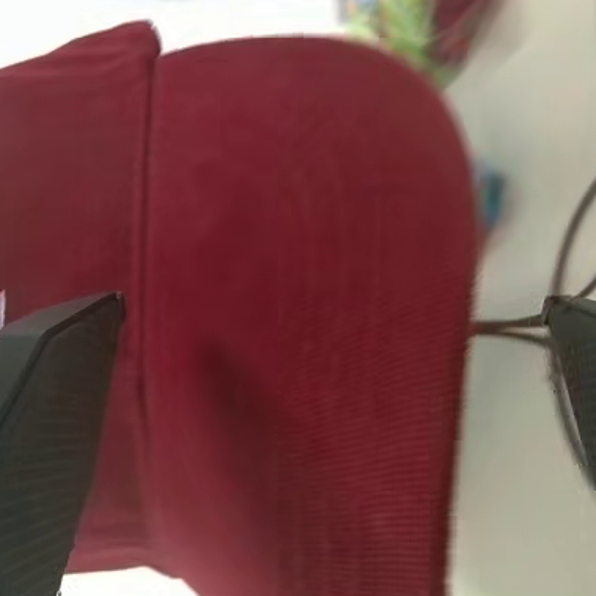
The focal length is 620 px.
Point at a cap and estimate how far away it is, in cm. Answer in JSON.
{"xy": [294, 313], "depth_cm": 10.3}
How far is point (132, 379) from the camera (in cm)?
13.3
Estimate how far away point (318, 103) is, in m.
0.108
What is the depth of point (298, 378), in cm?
10.0
